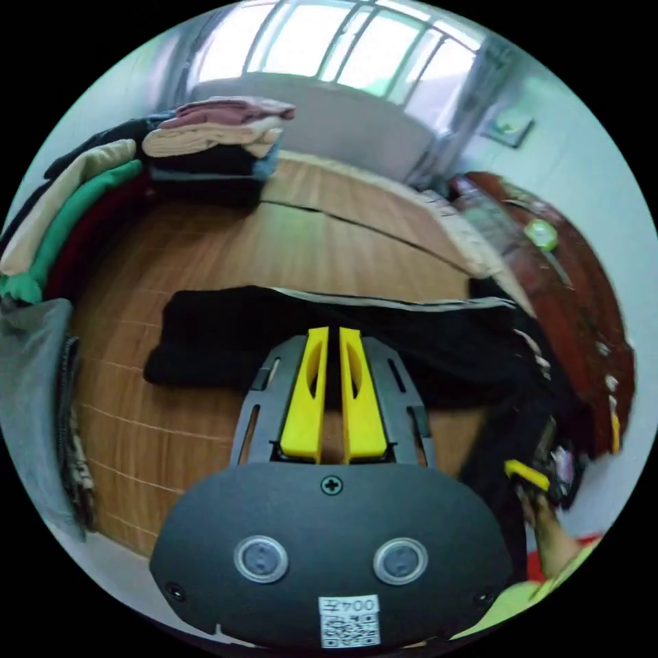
### quick q: the spot at 288,260 under 800 mm from the cam? True or false?
true

### Distance of the spot at 261,441 relative to the spot at 449,264? No need to be exact.
830 mm

### Find the distance between the spot at 460,266 and the camera. No need to be exact.
697 mm

### What's nearer the camera in this picture, the spot at 300,413 or the spot at 382,195?
the spot at 300,413

### between the spot at 261,441 and the spot at 449,264 which is further from camera
the spot at 449,264

### distance from camera to the spot at 440,191? No need to be exact.
1540 mm

